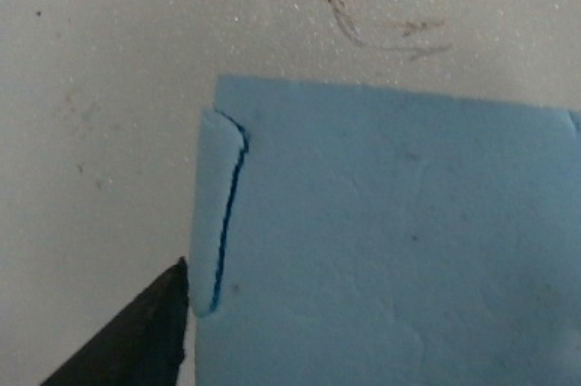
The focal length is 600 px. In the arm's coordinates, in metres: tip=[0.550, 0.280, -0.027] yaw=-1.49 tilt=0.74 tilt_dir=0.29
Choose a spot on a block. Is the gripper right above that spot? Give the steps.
Block: pixel (415, 295)
Going straight down, the gripper lands at: (388, 272)
Gap right in the picture ~ 0.006 m
Gap up in the picture ~ -0.002 m
Picture right, in the arm's axes = (cos(yaw), sin(yaw)) = (cos(-1.49), sin(-1.49)) = (0.081, -0.997)
Picture up, in the arm's axes = (-sin(yaw), cos(yaw)) = (0.997, 0.081)
Move = gap right * picture right + gap up * picture up = 0.006 * (0.081, -0.997) + (-0.002) * (0.997, 0.081) = (-0.002, -0.006) m
Goal = tip + move = (0.550, 0.280) + (-0.002, -0.006) = (0.548, 0.274) m
Distance to move = sqrt((-0.002)**2 + (-0.006)**2) = 0.006 m
Lined up (within 0.02 m)? 0.006 < 0.02, so yes
